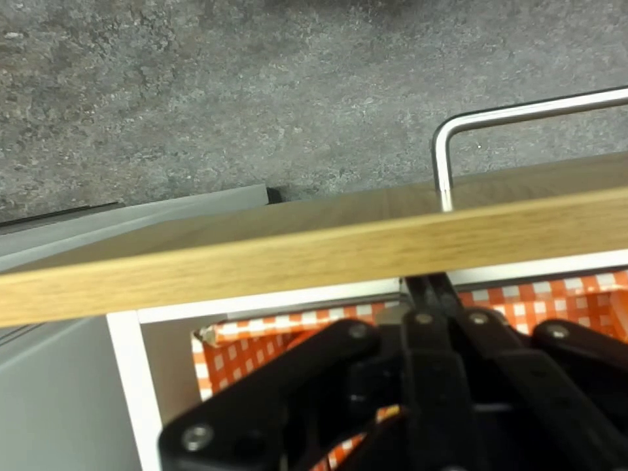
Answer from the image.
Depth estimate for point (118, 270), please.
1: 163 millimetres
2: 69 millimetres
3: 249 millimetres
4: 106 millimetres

1

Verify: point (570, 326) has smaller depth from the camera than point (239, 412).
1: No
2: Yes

1

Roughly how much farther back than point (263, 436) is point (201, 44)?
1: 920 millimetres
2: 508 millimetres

1

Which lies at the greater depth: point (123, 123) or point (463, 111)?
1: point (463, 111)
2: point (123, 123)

2

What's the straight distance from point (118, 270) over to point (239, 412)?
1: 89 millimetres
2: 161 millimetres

1

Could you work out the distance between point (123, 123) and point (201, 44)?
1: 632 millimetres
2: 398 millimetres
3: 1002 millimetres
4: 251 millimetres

4

